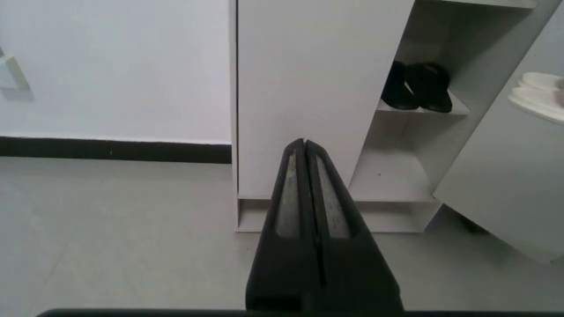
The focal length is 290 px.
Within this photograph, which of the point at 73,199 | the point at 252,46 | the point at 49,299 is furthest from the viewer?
the point at 73,199

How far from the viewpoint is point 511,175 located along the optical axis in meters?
0.564

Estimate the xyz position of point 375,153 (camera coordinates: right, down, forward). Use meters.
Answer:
(0.269, -0.021, 0.814)

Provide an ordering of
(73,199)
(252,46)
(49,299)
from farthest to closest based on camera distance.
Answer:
(73,199) > (49,299) > (252,46)

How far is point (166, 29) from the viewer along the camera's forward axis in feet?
2.171

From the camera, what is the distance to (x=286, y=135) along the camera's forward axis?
530 millimetres

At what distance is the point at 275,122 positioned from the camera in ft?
1.668

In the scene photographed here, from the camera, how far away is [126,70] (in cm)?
71.9

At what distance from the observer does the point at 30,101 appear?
0.761 meters

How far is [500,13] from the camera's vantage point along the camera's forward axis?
1.805 feet

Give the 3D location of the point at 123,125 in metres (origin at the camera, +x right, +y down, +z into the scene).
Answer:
(-0.450, -0.102, 0.823)

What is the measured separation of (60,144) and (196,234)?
1.658 feet

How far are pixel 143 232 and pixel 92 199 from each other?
0.190m

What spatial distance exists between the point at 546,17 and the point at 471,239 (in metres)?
0.581

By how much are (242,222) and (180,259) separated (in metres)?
0.172

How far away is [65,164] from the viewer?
0.853 meters

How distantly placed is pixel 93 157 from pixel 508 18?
1086 millimetres

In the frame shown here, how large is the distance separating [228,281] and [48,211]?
0.514 m

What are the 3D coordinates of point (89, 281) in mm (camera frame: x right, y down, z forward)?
(-420, 265, 627)

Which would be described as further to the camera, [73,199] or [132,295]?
[73,199]

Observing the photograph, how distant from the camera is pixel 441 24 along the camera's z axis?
0.698 meters

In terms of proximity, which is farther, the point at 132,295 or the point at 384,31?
the point at 132,295

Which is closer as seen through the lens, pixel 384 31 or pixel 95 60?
pixel 384 31
